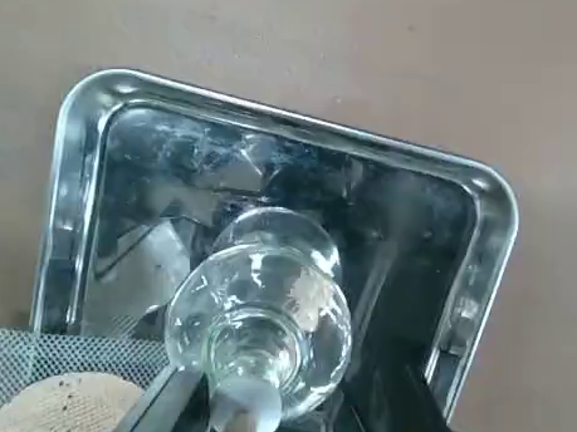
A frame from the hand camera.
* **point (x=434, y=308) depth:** 24.1 cm
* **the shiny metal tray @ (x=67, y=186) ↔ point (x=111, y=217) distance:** 2.4 cm
